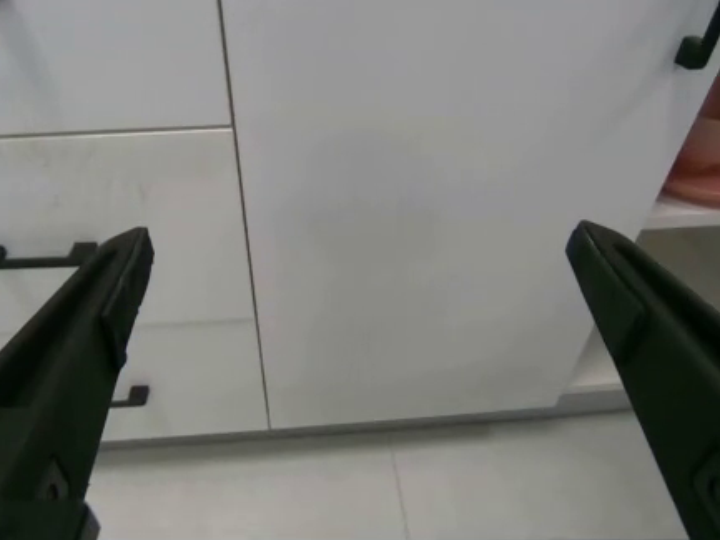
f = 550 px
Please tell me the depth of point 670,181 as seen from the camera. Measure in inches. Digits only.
24
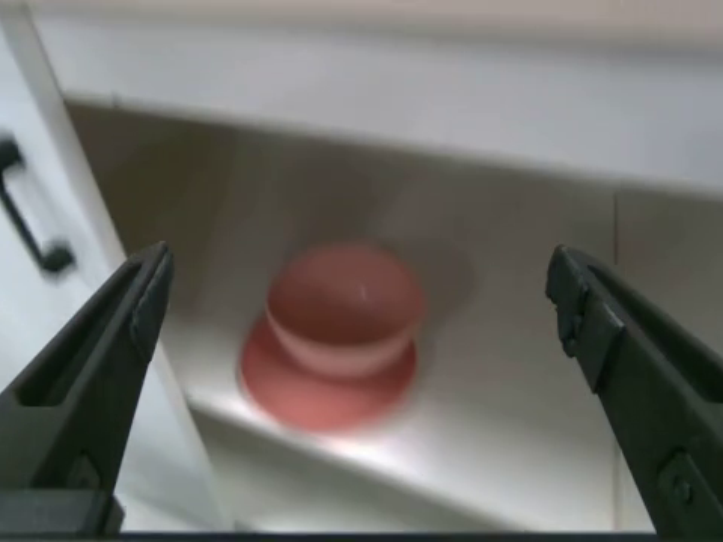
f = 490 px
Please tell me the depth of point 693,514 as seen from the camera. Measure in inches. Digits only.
3
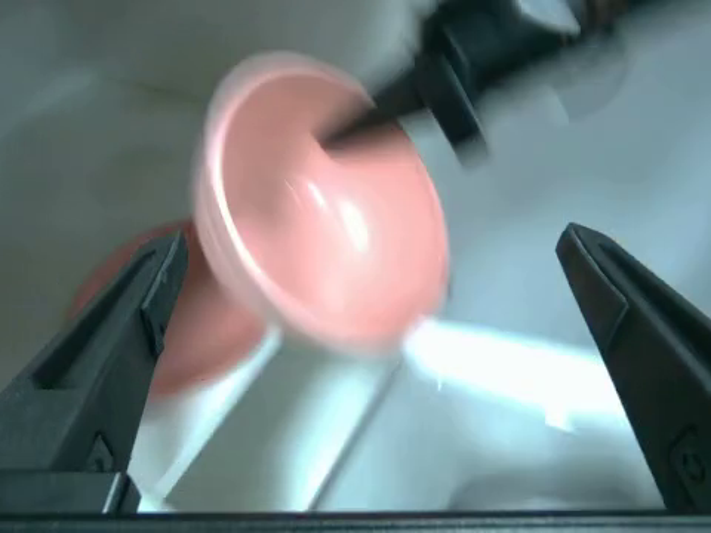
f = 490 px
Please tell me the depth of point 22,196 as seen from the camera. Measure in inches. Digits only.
20
